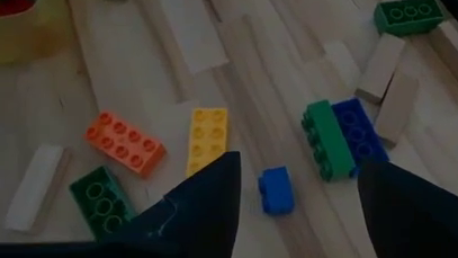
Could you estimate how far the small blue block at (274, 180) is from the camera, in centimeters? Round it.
29 cm.
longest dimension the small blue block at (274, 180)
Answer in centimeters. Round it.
3 cm.
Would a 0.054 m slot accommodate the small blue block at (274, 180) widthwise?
Yes.
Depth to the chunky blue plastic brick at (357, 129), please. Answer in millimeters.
319 mm.
